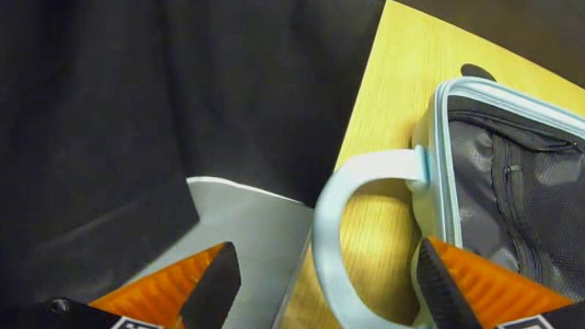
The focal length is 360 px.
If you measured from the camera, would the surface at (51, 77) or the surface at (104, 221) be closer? surface at (51, 77)
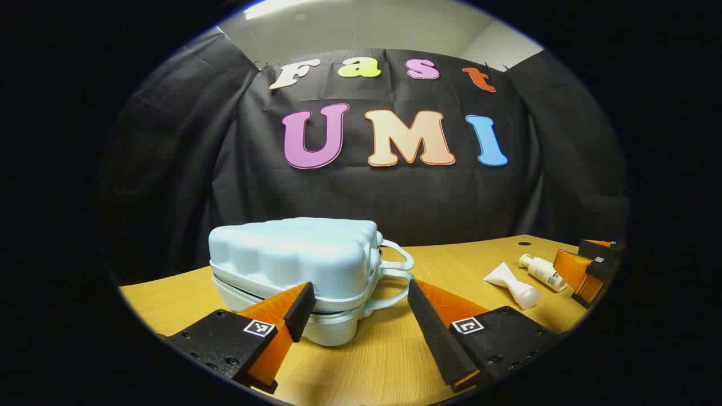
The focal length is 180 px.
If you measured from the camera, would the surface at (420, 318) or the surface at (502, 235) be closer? surface at (420, 318)
